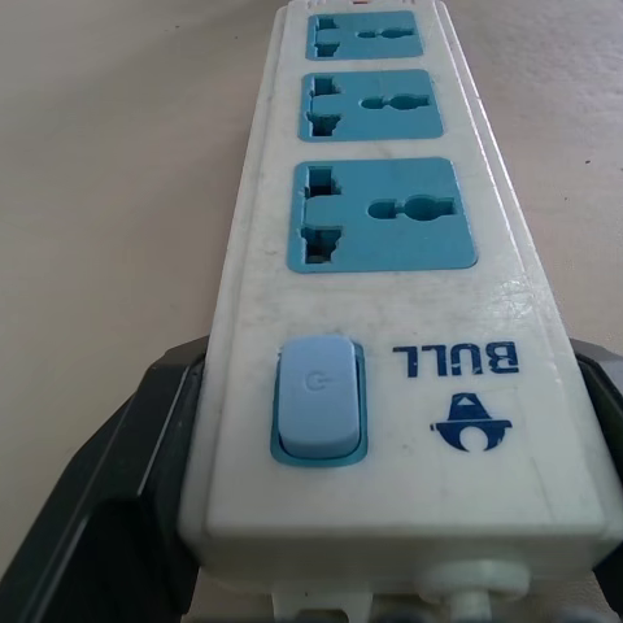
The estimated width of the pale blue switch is eleven millimetres.
